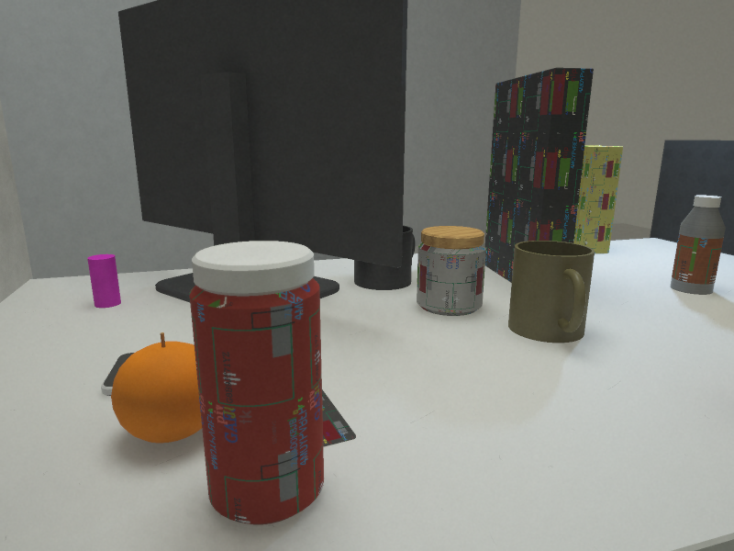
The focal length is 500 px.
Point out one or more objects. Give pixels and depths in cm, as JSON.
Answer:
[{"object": "mug", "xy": [550, 290], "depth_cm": 50.9}, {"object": "cylinder", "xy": [104, 280], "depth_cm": 61.6}, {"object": "jar", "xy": [450, 270], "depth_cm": 57.9}]

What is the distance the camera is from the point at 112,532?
27.0 centimetres

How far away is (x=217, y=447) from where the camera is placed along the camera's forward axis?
0.859 feet

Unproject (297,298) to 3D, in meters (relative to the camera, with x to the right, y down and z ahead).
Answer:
(-0.034, 0.012, 0.248)

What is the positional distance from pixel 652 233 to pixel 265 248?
105.5 centimetres

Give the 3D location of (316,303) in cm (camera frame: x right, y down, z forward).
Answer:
(-2.7, 1.5, 26.2)

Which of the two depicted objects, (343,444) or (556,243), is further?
(556,243)

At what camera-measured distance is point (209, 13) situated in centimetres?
62.4

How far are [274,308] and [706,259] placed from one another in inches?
26.06

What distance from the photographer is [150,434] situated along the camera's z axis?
1.066 feet

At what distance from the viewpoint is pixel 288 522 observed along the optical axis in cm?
27.7

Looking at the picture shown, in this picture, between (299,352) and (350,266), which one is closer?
(299,352)

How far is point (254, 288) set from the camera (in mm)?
237

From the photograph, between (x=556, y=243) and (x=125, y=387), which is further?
(x=556, y=243)

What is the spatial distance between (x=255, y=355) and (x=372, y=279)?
462mm

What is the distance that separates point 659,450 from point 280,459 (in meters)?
0.26

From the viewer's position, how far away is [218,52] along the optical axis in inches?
24.77

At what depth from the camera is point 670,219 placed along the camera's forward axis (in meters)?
1.04
